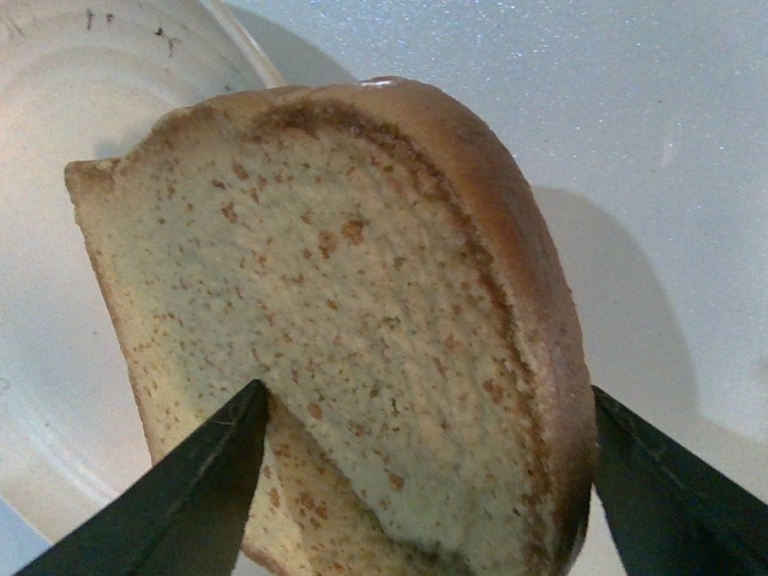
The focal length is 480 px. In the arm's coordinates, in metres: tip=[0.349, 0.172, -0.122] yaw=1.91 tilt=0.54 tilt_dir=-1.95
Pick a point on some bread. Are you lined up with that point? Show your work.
Bread: at (359, 324)
Going straight down, the gripper lands at: (421, 400)
Offset right in the image: about -0.005 m
Offset up in the image: about 0.020 m
Image right, in the arm's axes = (cos(yaw), sin(yaw)) = (cos(1.91), sin(1.91)) = (-0.333, 0.943)
Image up, in the arm's axes = (-sin(yaw), cos(yaw)) = (-0.943, -0.333)
Move = offset right * image right + offset up * image up = -0.005 * (-0.333, 0.943) + 0.020 * (-0.943, -0.333) = (-0.017, -0.011) m
Goal = tip + move = (0.349, 0.172) + (-0.017, -0.011) = (0.332, 0.161) m
Length of the move = sqrt((-0.017)^2 + (-0.011)^2) = 0.02025 m
Lined up (within 0.02 m)? 0.02025 >= 0.02, so no
